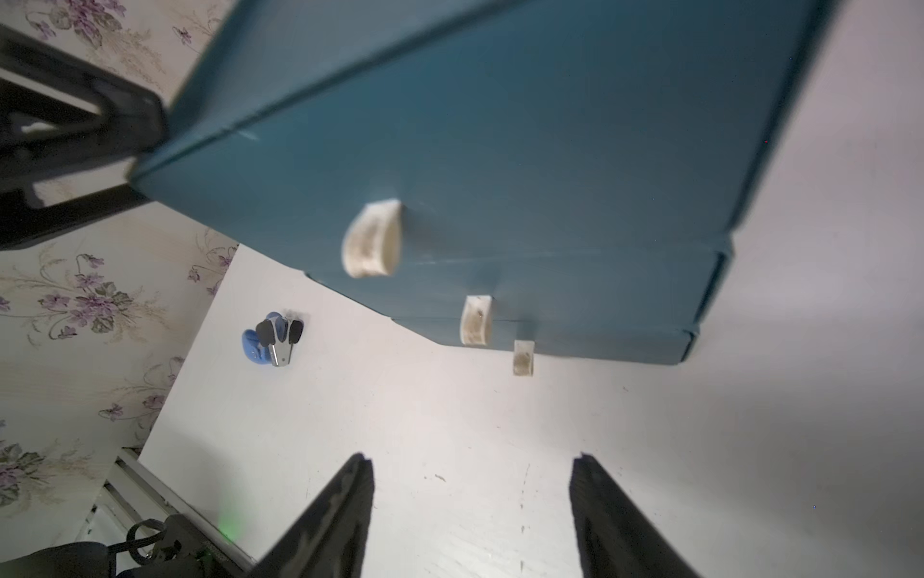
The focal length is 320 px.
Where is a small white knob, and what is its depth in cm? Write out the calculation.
Location: (373, 233)
Edges: (344, 238), (401, 238)
Size in pixels = 401 − 344 = 57 px
True size ≈ 1.6 cm
Depth = focal length × true size / size in pixels = 320 × 1.6 / 57 = 9.0 cm
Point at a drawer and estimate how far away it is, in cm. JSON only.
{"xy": [643, 346], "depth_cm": 18.2}
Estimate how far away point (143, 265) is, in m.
0.50
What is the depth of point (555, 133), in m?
0.07
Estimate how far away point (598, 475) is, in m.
0.08
